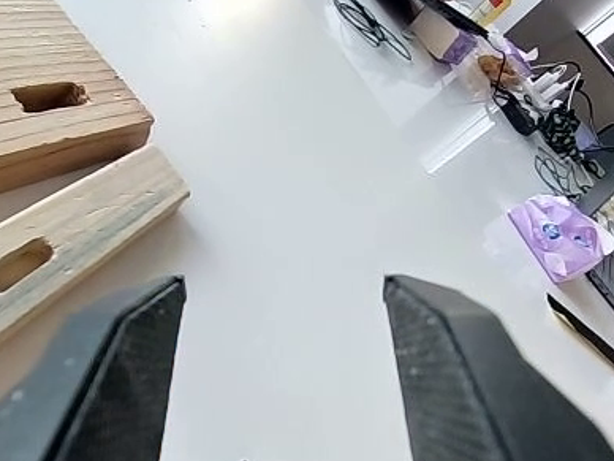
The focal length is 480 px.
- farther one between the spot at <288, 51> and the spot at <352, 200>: The spot at <288, 51>
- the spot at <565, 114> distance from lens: 1198 millimeters
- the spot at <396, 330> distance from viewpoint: 98 millimeters
